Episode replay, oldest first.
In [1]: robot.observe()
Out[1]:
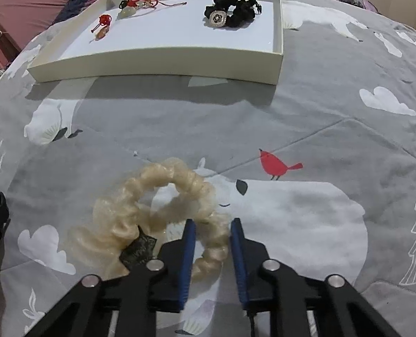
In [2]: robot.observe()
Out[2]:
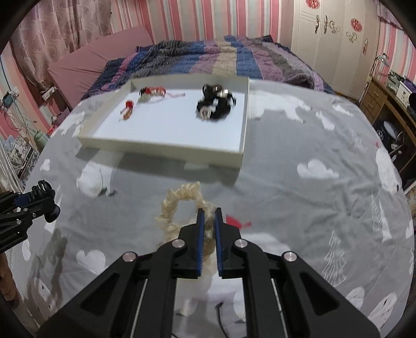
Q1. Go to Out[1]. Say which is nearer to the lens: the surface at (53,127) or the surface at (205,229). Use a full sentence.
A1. Of the surface at (53,127) and the surface at (205,229), nearest the camera position is the surface at (205,229).

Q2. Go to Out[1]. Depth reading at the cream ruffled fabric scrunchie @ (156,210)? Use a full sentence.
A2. Along the camera's viewing axis, the cream ruffled fabric scrunchie @ (156,210) is 0.137 metres out.

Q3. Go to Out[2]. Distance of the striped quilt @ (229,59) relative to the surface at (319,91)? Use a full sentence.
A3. Taking depth into account, the surface at (319,91) and the striped quilt @ (229,59) are 0.732 metres apart.

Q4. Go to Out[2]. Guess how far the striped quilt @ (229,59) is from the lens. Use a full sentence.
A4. In camera coordinates, the striped quilt @ (229,59) has a depth of 1.053 metres.

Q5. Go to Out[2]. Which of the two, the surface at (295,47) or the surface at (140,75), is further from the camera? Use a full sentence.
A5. Of the pair the surface at (295,47) and the surface at (140,75), the one farther out is the surface at (295,47).

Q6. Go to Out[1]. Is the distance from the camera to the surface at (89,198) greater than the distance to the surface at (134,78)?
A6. no

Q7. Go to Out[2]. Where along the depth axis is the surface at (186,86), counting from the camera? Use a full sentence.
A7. The scene depth at the surface at (186,86) is 0.354 metres.

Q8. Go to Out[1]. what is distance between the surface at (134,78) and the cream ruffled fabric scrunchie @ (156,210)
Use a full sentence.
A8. The cream ruffled fabric scrunchie @ (156,210) lies at a distance from the surface at (134,78) of about 0.139 metres.

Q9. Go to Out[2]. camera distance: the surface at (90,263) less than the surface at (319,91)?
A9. yes

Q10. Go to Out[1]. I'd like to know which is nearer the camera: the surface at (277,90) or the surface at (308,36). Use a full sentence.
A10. Of the surface at (277,90) and the surface at (308,36), the shallower in depth is the surface at (277,90).

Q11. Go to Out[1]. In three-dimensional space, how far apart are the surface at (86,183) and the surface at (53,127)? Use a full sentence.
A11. The 3D distance between the surface at (86,183) and the surface at (53,127) comes to 0.094 metres.

